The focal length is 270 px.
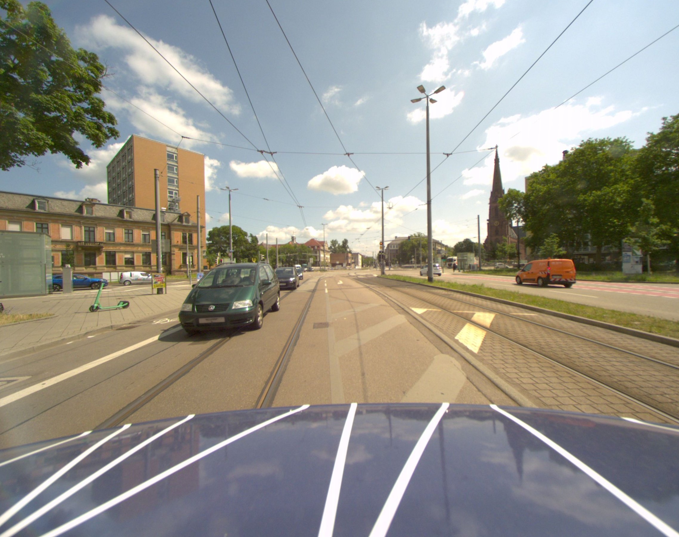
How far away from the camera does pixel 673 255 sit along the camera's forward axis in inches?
1153

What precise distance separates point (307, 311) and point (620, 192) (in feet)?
144

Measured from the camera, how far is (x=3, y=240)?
702 inches

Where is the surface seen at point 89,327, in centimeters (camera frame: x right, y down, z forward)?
(-744, 177, 863)

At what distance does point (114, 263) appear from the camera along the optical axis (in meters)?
56.3

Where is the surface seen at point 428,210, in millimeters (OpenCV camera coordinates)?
(6736, -4316, 19816)

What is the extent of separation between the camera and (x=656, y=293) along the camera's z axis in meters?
13.6

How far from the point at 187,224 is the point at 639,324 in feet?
219

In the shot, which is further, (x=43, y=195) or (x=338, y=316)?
(x=43, y=195)

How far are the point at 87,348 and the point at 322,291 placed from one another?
1235cm

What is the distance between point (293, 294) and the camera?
668 inches

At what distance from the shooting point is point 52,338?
721 centimetres

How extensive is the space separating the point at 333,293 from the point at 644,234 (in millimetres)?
25791

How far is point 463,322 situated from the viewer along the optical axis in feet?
24.7

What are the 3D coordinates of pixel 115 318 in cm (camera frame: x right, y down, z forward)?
(-778, 175, 1002)

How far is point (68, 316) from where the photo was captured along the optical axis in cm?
1084

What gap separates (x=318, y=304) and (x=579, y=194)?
157ft

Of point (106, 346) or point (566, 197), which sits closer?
point (106, 346)

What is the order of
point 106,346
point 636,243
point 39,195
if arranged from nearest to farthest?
point 106,346 → point 636,243 → point 39,195

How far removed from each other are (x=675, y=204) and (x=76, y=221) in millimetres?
81270

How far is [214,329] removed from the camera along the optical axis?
19.9ft

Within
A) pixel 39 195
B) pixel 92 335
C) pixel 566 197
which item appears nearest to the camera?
pixel 92 335

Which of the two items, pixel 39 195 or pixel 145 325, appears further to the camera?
pixel 39 195
